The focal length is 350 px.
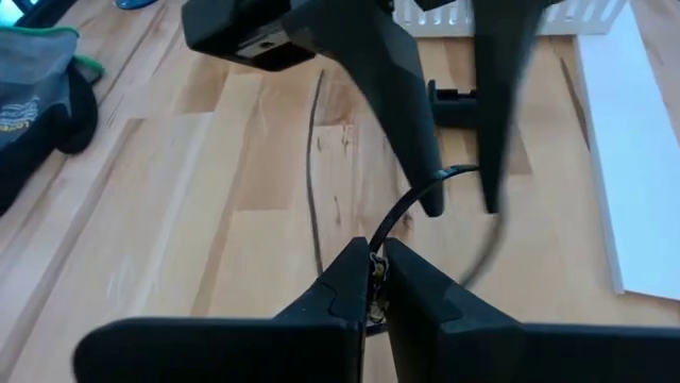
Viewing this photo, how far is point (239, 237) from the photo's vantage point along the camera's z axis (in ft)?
0.80

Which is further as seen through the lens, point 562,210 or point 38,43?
point 38,43

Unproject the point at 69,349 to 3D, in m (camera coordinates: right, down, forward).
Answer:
(-0.170, 0.096, 0.212)

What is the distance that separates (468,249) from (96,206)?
0.28 m

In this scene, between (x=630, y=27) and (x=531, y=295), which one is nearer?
(x=531, y=295)

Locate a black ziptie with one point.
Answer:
[392,219]

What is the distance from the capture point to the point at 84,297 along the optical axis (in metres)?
0.23

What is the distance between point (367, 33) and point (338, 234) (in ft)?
0.50

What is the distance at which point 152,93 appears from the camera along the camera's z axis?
1.134 ft

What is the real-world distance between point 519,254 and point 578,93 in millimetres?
162

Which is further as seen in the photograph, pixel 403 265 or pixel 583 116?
pixel 583 116

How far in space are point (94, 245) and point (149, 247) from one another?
4.5 cm

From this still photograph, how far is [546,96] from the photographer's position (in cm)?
28.3

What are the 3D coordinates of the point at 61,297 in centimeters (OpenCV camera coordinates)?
(-19.3, 7.0, 23.2)

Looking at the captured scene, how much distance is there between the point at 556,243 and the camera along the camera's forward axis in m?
0.21

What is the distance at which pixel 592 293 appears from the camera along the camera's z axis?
0.20 m

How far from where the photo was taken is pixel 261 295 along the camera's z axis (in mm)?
218

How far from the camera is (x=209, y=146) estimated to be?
297 mm
